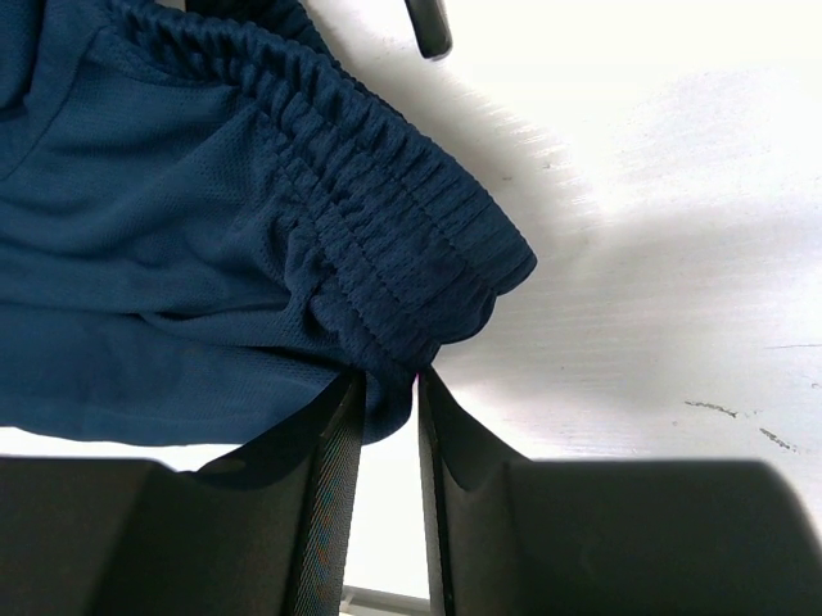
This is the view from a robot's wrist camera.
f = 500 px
Determine whether the gathered waistband near column 385, row 218 is within 0.02 m of the end-effector fingertips. (yes/no) no
